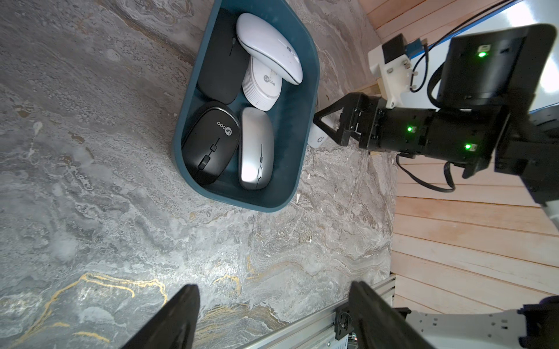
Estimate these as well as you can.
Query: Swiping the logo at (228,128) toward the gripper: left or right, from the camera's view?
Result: right
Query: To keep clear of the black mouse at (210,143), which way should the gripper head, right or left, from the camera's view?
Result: right
